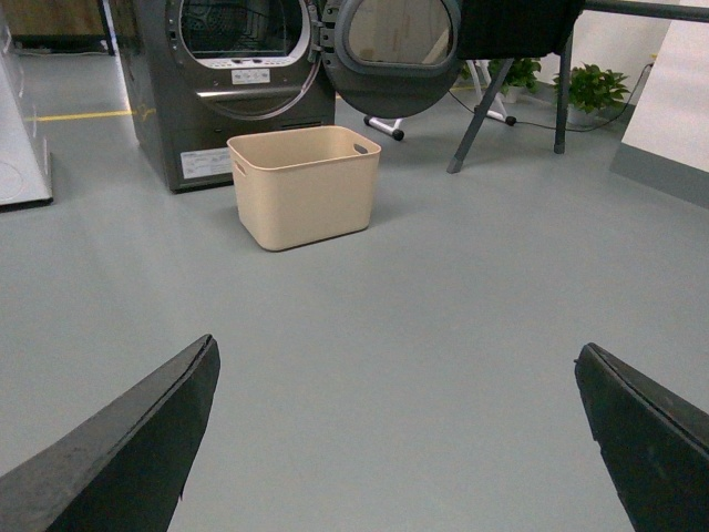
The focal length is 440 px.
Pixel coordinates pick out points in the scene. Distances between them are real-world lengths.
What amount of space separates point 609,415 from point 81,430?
0.315 ft

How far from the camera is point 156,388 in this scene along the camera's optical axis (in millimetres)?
79

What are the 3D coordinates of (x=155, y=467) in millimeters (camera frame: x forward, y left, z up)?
(76, 34, -34)

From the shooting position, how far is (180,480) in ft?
0.28

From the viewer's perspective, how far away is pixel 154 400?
76mm

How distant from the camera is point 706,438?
0.07 meters

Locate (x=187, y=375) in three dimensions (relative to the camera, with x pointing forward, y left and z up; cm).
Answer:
(8.4, 3.2, -2.0)

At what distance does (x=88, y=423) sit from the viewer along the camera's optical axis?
0.234ft

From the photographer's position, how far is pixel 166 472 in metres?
0.08

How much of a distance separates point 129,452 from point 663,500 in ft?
0.29

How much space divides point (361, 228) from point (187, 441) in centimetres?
122.5

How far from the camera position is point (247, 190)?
3.750 feet

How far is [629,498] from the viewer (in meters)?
0.09

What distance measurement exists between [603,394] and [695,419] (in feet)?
0.05

